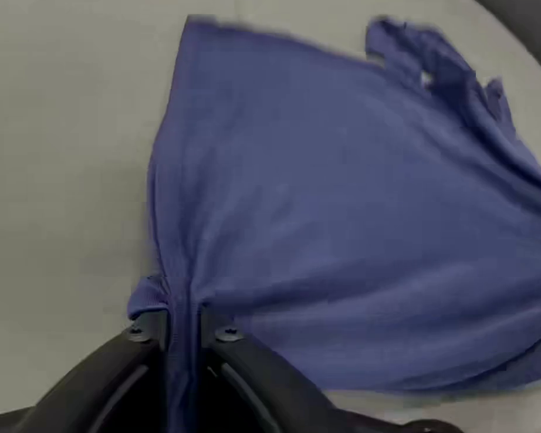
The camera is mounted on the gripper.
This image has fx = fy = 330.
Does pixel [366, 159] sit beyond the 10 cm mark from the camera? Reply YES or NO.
YES
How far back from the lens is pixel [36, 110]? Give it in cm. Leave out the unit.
17
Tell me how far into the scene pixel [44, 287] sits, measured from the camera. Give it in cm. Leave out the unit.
13
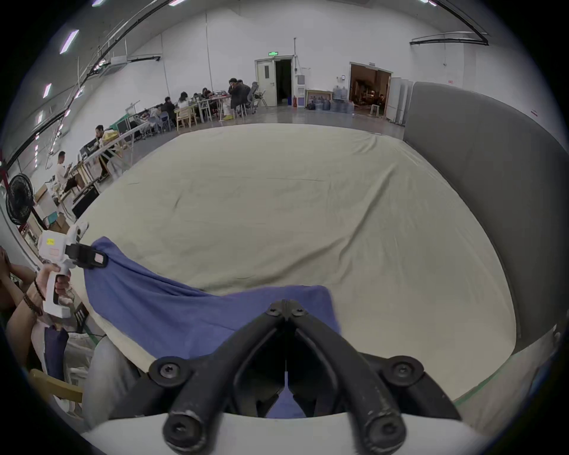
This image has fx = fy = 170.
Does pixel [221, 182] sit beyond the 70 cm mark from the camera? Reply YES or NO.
NO
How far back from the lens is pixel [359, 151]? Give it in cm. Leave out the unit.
72
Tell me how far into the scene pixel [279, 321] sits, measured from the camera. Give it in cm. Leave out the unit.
8
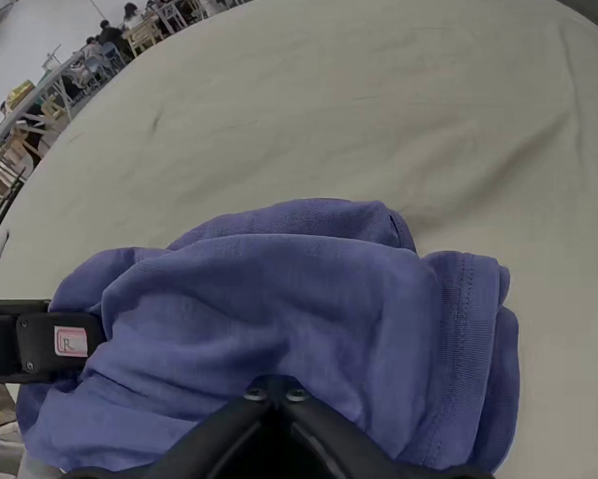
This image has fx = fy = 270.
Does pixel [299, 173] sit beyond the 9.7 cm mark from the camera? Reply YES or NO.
YES
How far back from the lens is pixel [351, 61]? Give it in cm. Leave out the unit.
29
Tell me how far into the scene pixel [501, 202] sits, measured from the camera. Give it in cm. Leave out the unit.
14
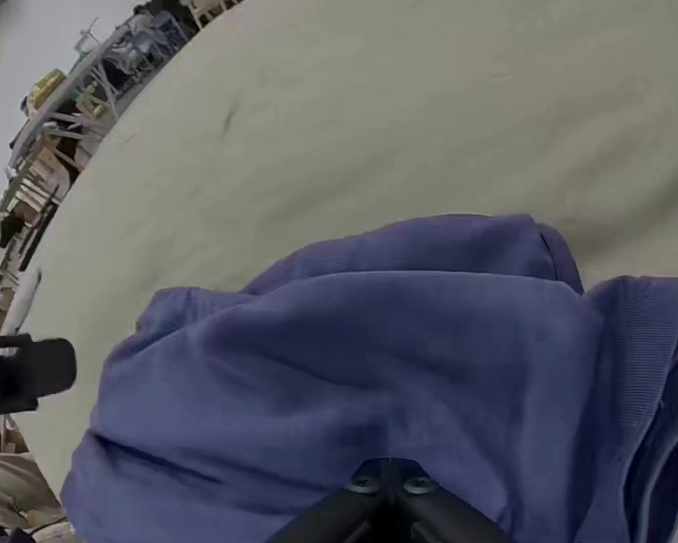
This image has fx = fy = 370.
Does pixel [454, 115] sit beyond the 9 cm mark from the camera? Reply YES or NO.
YES
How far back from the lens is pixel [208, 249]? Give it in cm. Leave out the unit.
28
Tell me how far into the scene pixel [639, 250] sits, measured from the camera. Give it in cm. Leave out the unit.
12
